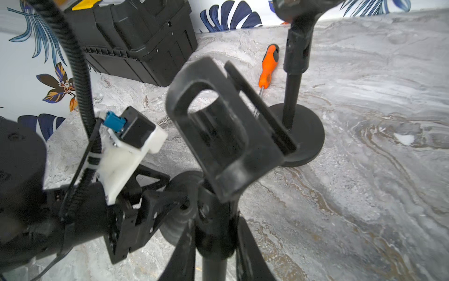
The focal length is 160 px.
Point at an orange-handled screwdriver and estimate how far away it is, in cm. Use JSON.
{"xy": [272, 55], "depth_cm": 34.5}
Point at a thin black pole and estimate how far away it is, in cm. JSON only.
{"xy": [293, 78], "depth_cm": 17.5}
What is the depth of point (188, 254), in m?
0.065
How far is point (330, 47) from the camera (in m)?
0.357
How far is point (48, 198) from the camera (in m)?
0.148
